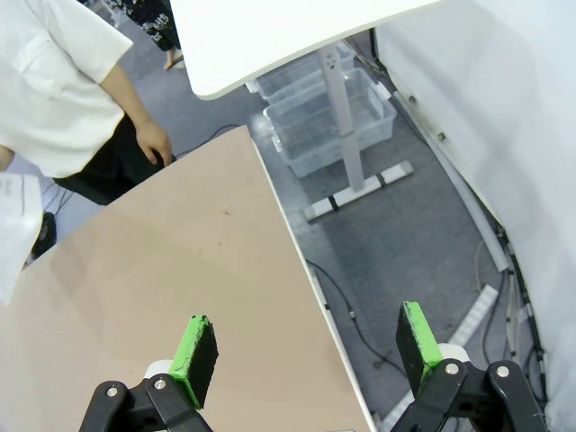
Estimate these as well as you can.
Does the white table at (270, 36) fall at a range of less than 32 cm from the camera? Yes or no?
no
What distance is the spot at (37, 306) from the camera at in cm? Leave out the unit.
48.3
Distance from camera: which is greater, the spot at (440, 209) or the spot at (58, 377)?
spot at (440, 209)
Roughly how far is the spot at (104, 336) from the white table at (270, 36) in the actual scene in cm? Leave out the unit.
58.4
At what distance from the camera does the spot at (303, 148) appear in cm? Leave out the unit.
152.9
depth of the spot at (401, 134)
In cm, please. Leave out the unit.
157.5
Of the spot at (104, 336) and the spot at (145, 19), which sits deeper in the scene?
spot at (145, 19)
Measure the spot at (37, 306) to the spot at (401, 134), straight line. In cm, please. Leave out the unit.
163.9
